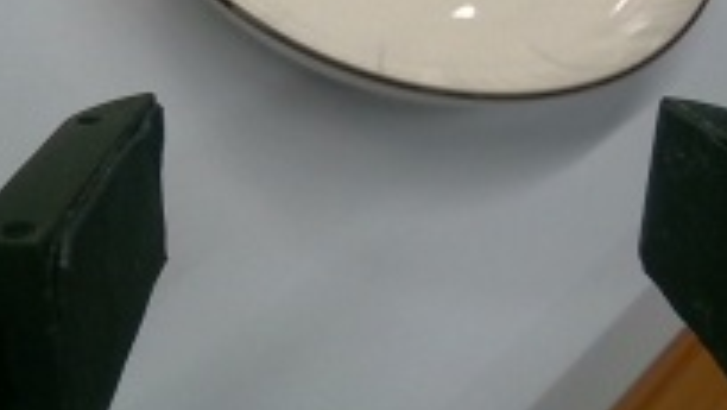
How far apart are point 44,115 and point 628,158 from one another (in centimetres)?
15.8

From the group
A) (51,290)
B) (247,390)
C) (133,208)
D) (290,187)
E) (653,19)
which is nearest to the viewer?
(51,290)

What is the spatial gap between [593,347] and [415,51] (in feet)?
0.297

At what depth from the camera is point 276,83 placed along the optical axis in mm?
203

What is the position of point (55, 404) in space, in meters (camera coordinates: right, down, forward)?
(-0.029, 0.019, 0.074)

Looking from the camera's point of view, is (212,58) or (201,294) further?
(212,58)

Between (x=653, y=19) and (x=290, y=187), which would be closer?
(x=290, y=187)

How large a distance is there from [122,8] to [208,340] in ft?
0.301

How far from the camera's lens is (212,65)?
0.200 m

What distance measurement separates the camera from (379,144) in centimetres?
20.4

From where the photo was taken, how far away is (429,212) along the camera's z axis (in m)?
0.199

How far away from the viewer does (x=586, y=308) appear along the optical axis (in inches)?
7.84

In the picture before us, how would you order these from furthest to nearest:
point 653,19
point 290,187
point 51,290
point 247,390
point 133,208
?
point 653,19 → point 290,187 → point 247,390 → point 133,208 → point 51,290

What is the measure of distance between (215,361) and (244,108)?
65 millimetres

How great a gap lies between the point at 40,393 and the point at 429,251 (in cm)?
13.0

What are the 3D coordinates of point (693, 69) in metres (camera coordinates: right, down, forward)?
(0.102, -0.042, 0.241)

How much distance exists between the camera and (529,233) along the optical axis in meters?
0.204

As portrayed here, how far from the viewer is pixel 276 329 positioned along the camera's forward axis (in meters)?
0.179

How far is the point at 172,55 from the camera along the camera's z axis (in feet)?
0.652

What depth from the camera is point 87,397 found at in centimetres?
7.8

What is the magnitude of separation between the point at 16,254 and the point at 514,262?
148 millimetres

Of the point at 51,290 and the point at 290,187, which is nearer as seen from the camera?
the point at 51,290

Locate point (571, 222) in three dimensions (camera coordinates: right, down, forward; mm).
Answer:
(55, 4, 208)
